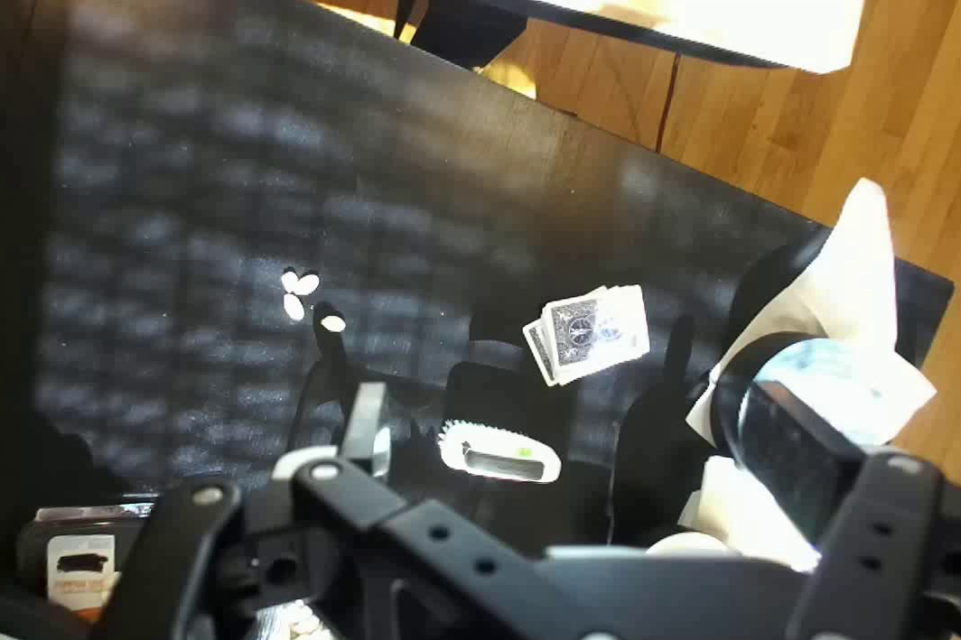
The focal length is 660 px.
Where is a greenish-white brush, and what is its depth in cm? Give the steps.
Pixel: (499, 451)
Edges: (437, 441), (560, 467)
Size in pixels = √((560 - 437)² + (467 - 441)²) = 126 px
True size ≈ 11.4 cm
Distance from the camera = focal length · true size / size in pixels = 660 · 11.4 / 126 = 59.7 cm
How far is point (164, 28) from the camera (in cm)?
51.5
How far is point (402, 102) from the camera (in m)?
0.556
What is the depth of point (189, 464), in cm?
56.7
